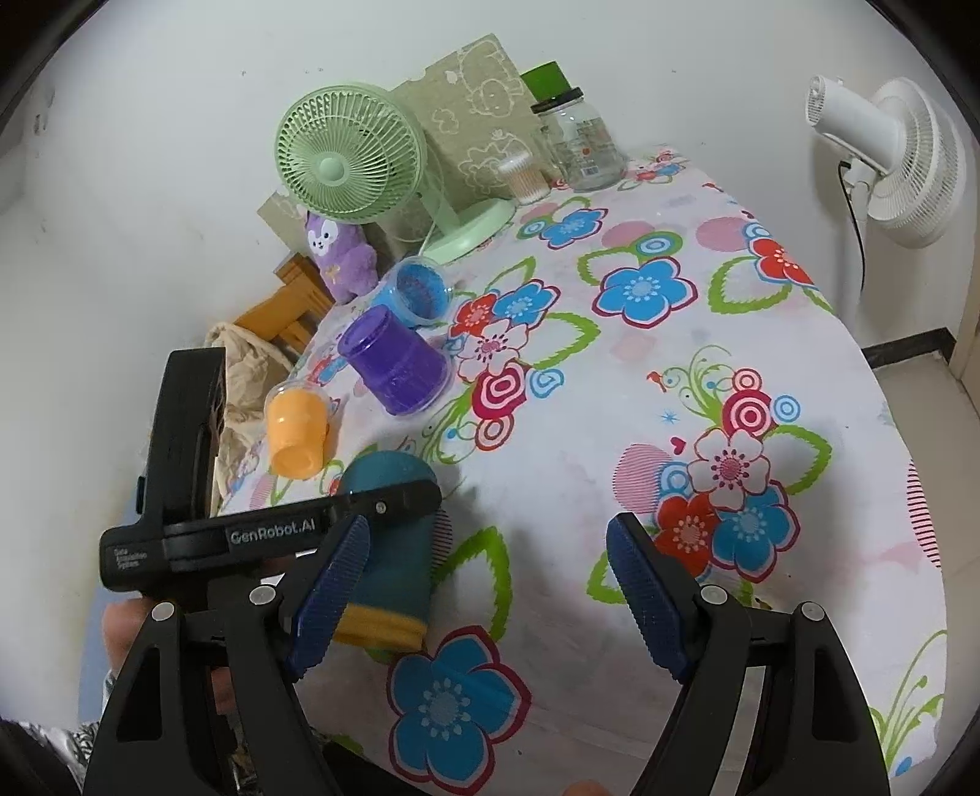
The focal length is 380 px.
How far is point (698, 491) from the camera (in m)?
0.151
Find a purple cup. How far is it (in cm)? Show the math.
Pixel: (406, 374)
Opposite edges: (366, 388), (419, 335)
Span in the image = √((419 - 366)² + (388 - 335)²) = 75 px
Real span ≈ 5.9 cm
Depth = focal length × real span / span in the image = 380 × 5.9 / 75 = 29.9 cm
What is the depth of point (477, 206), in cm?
55.6
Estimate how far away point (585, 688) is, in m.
0.124
